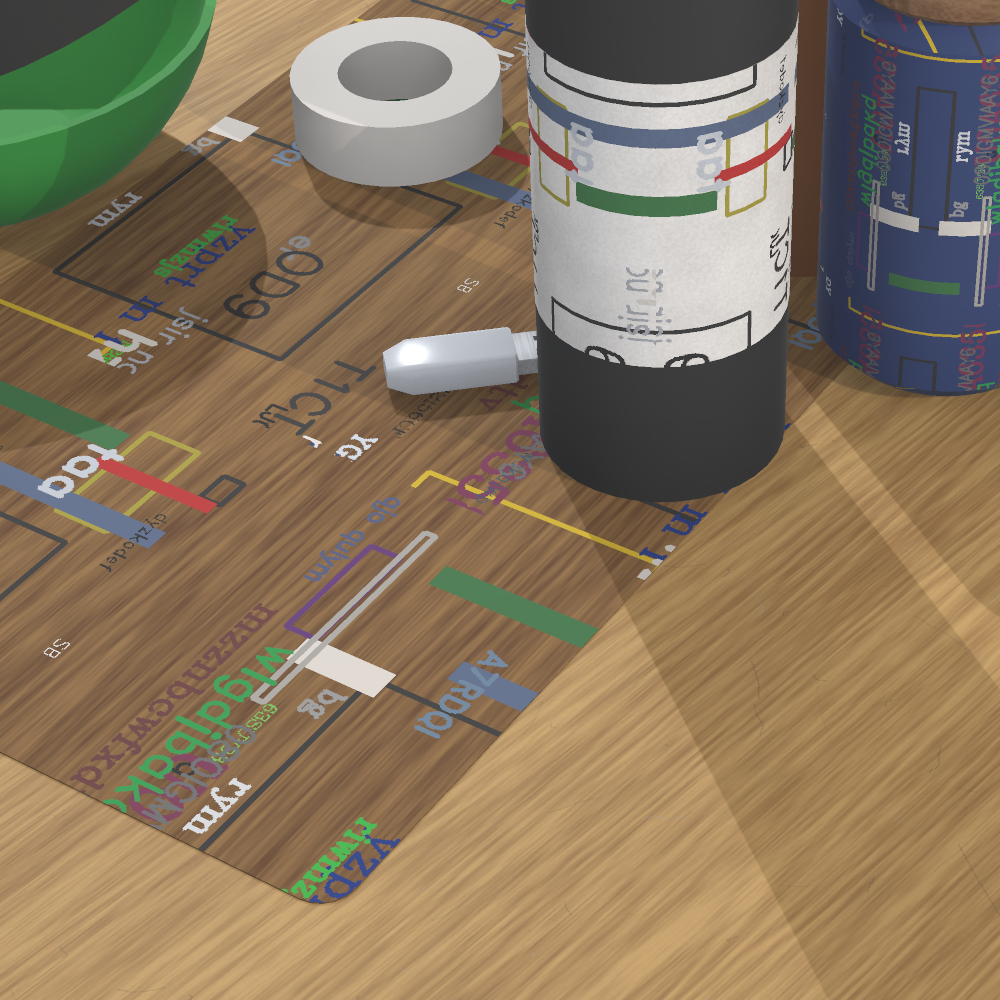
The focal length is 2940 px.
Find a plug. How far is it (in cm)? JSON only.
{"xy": [460, 360], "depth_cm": 72.8}
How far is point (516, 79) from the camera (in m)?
0.846
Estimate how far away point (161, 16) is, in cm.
82.6
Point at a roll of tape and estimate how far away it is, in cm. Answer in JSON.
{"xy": [403, 131], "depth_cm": 79.4}
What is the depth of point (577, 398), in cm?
68.7
